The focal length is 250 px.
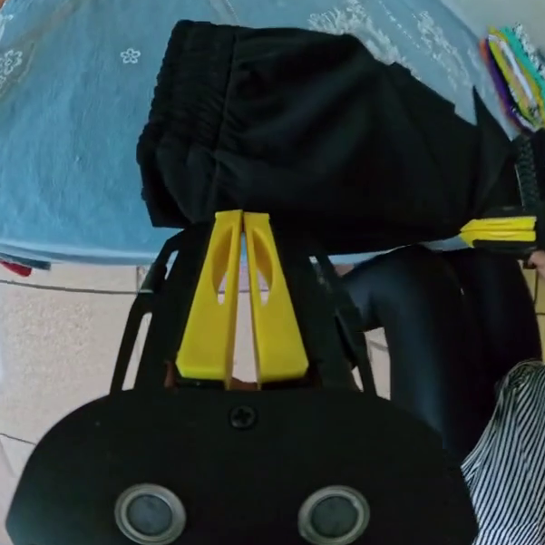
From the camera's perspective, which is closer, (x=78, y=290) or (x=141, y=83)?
(x=141, y=83)

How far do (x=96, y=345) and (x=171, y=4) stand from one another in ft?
3.773

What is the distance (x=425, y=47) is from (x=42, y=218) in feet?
3.568

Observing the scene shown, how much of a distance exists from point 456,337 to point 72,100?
0.777 m

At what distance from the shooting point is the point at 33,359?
761mm

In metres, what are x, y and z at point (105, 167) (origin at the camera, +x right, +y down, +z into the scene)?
(-0.198, -0.119, 0.243)

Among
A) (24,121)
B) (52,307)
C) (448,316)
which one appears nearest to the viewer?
(24,121)

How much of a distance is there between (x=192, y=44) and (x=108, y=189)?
0.769 ft

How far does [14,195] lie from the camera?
19.8cm

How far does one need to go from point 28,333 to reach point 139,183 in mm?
1061

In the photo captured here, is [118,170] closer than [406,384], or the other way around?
[118,170]

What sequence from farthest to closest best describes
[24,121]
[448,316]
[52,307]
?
1. [52,307]
2. [448,316]
3. [24,121]

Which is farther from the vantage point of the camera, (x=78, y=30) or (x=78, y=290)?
(x=78, y=290)

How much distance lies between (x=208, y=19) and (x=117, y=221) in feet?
1.197

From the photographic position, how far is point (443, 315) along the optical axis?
0.470 meters

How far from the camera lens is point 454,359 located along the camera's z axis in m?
0.446

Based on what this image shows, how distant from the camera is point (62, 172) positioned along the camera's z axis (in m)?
0.221

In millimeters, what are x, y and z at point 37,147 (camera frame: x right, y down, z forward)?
(-287, -140, 200)

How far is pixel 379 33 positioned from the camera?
1.456ft

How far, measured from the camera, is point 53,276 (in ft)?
2.607

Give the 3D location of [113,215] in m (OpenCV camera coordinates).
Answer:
(-0.188, -0.062, 0.261)

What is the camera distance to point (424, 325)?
473mm

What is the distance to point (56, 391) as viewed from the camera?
803mm
